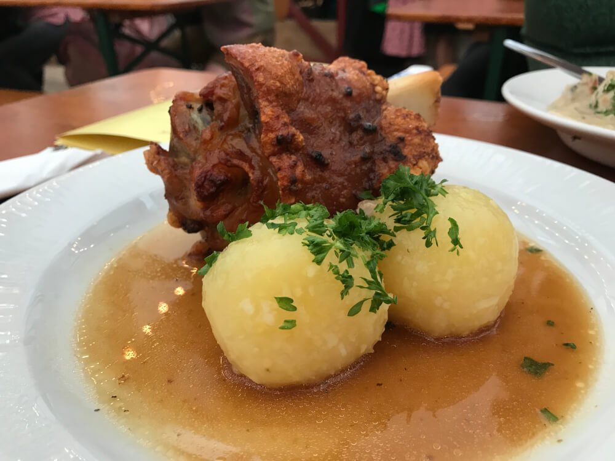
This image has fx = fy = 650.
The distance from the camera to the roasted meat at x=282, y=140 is 30 cm.
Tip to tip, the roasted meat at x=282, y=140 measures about 14 cm.
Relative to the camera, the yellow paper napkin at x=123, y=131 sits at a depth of 47 cm.
